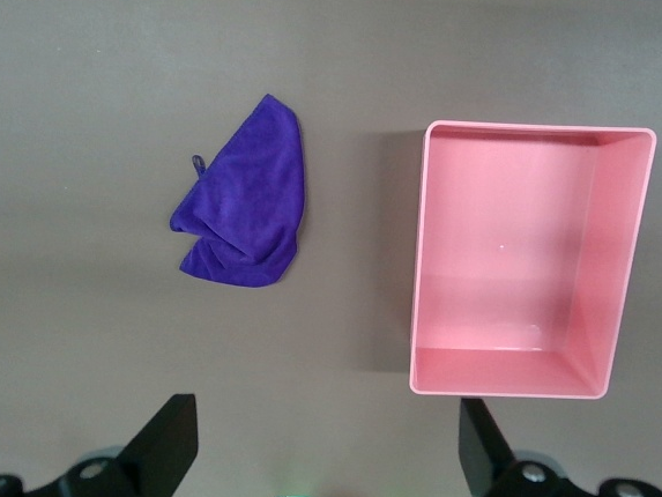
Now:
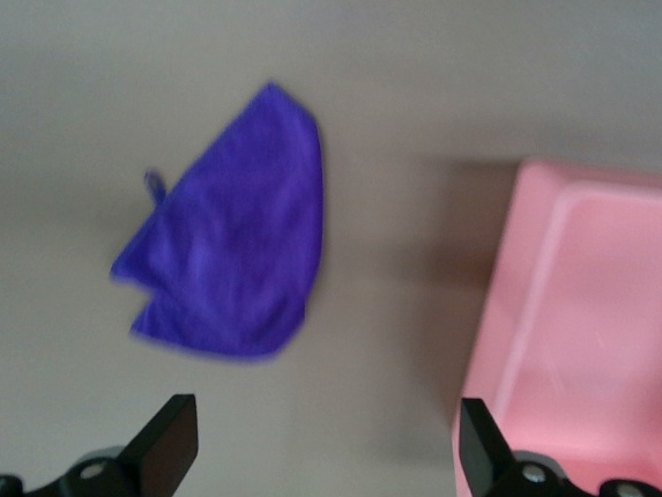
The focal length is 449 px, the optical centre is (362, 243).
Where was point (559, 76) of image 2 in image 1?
[436, 77]
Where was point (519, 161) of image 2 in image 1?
[422, 130]
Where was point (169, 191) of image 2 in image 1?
[207, 166]
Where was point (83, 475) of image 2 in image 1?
on the gripper
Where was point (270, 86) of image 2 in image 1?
[268, 95]
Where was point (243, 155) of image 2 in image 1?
[253, 139]
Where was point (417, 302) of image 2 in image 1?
[371, 232]
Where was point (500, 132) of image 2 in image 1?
[407, 113]
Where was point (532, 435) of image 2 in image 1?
[467, 335]
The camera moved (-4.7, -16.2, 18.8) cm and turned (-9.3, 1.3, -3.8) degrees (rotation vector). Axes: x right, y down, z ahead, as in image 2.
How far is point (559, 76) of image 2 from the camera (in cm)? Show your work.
Match in image 1: (436, 77)
Lens distortion: small
Without the rotation = (436, 77) rotated by (9.3, -1.3, 3.8) degrees = (445, -5)
Shift in x = 445 - 559 = -114 px
Pixels from centre = 445 - 362 = 83 px
Depth = (focal length × move right - pixels from centre × move ahead) / shift = (449 × (-4.7) - 83 × 18.8) / (-114) = (-2110.3 - 1560.4) / (-114) = -3670.7 / (-114) = 32.2 cm
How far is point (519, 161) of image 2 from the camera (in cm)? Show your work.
Match in image 1: (422, 130)
Lens distortion: small
Without the rotation = (422, 130) rotated by (9.3, -1.3, 3.8) degrees = (425, 53)
Shift in y = 53 - 161 = -108 px
Pixels from centre = 53 - 243 = -190 px
Depth = (focal length × move down - pixels from centre × move ahead) / shift = (449 × (-16.2) - (-190) × 18.8) / (-108) = (-7273.8 - (-3572)) / (-108) = -3701.8 / (-108) = 34.3 cm
